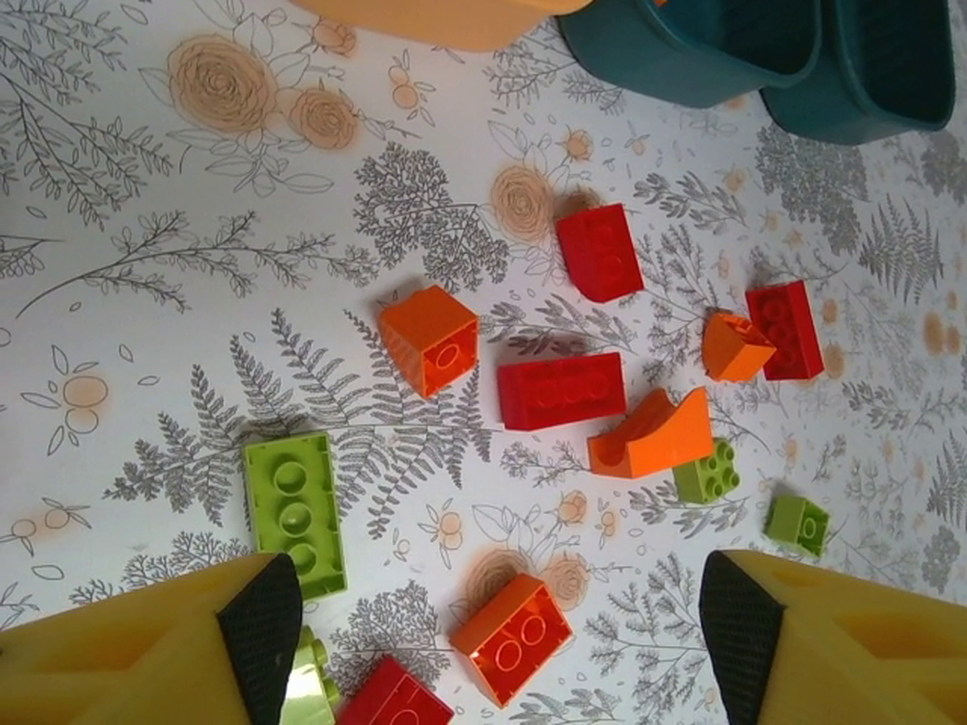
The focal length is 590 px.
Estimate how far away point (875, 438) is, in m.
0.48
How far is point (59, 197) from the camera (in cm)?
20.3
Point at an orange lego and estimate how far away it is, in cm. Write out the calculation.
Pixel: (512, 638)
Edges: (475, 671), (554, 601)
Size in pixels = √((554 − 475)² + (671 − 601)²) = 106 px
Real size ≈ 4.7 cm
Distance = focal length × real size ÷ size in pixels = 590 × 4.7 ÷ 106 = 26.2 cm
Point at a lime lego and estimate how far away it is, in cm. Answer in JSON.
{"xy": [295, 511], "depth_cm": 22.6}
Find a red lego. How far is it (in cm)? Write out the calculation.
Pixel: (561, 390)
Edges: (557, 358), (566, 424)
Size in pixels = √((566 − 557)² + (424 − 358)²) = 67 px
Real size ≈ 3.2 cm
Distance = focal length × real size ÷ size in pixels = 590 × 3.2 ÷ 67 = 28.2 cm
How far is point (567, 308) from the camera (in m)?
0.32
